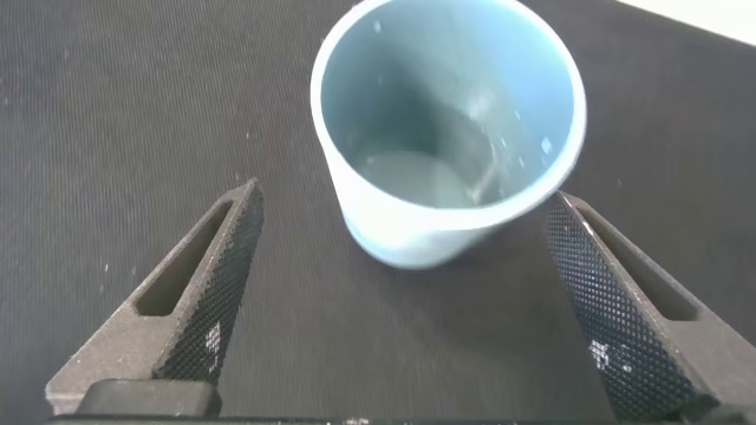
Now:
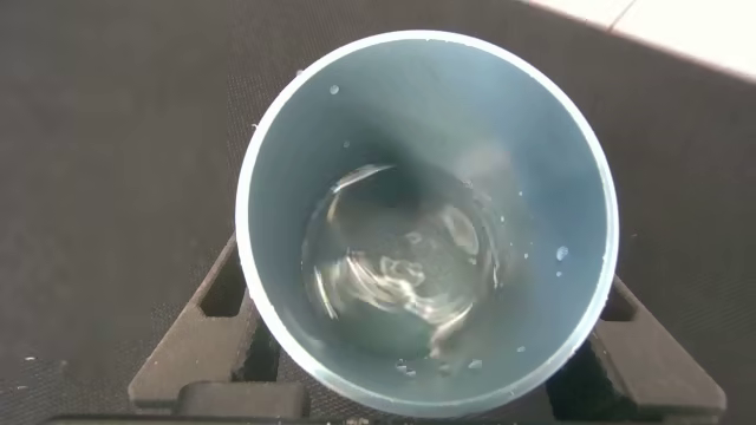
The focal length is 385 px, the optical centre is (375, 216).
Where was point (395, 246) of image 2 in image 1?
[410, 177]
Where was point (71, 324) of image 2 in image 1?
[136, 240]
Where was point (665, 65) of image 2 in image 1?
[663, 27]
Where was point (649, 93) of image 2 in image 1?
[646, 53]
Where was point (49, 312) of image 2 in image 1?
[118, 230]
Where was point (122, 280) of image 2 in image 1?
[177, 206]
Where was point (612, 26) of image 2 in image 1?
out of view
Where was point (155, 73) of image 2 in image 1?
[201, 35]
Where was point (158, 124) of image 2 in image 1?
[205, 78]
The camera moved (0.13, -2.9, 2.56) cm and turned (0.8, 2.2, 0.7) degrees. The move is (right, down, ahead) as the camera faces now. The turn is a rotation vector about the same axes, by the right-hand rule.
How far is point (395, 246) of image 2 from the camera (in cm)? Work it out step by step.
Match in image 1: (410, 177)
Lens distortion: small
Corrected for the turn = (410, 177) rotated by (-0.8, -2.2, -0.7) degrees = (395, 182)
Disparity in y = 182 - 246 = -64 px
Pixels from centre = 182 - 216 = -34 px
Depth = (focal length * move down - pixels from centre * move ahead) / disparity = (385 * (-2.9) - (-34) * 2.56) / (-64) = (-1116.5 - (-87.04)) / (-64) = -1029.46 / (-64) = 16.1 cm
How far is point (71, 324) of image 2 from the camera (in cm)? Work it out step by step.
Match in image 1: (136, 240)
Lens distortion: small
Corrected for the turn = (136, 240) rotated by (-0.8, -2.2, -0.7) degrees = (115, 249)
Disparity in y = 249 - 324 = -75 px
Pixels from centre = 249 - 216 = 33 px
Depth = (focal length * move down - pixels from centre * move ahead) / disparity = (385 * (-2.9) - 33 * 2.56) / (-75) = (-1116.5 - 84.48) / (-75) = -1200.98 / (-75) = 16.0 cm
